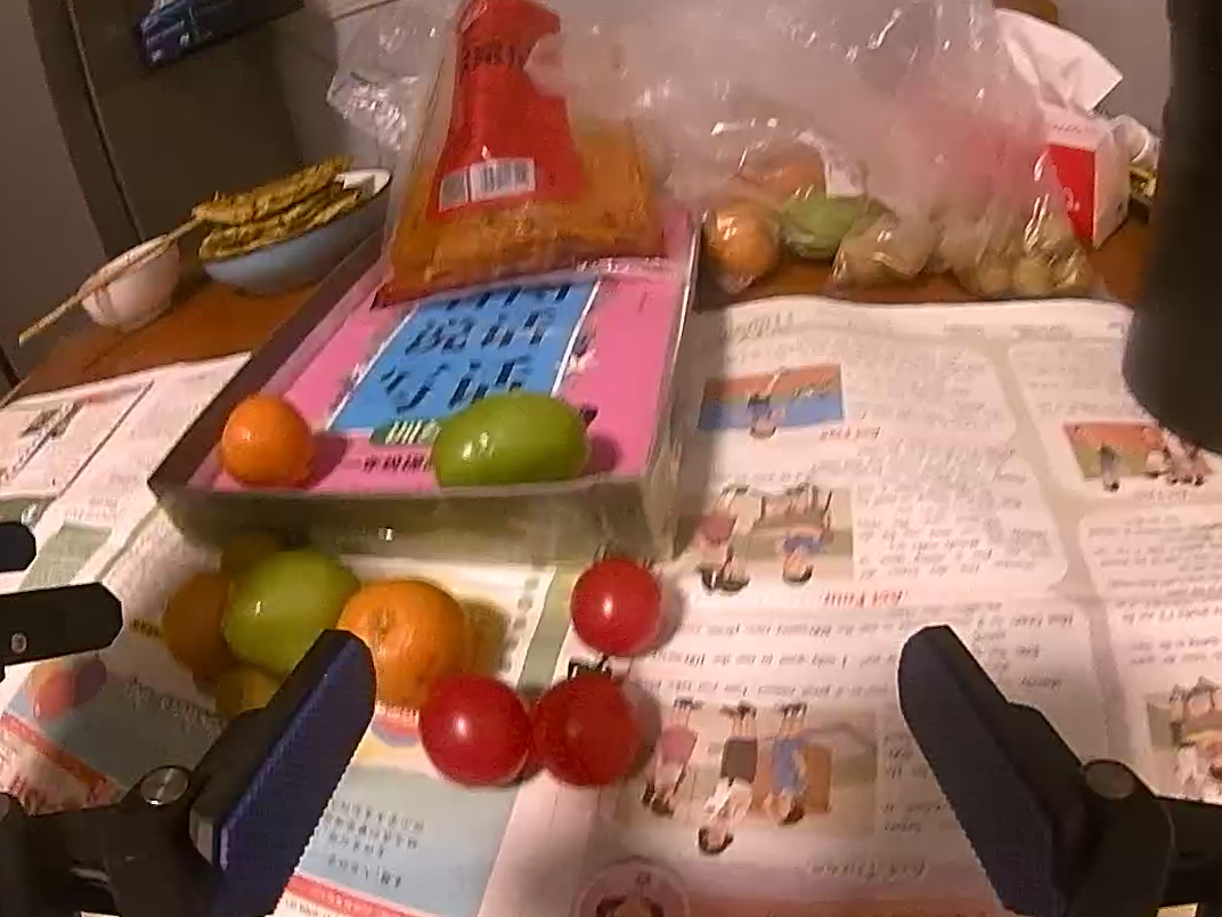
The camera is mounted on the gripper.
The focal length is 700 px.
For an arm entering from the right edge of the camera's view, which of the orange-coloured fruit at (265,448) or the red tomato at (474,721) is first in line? the red tomato
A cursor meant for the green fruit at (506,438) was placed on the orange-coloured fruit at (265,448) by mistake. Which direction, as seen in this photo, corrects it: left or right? right
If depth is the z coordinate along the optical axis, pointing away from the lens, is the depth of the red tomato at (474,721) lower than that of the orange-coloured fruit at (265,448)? yes
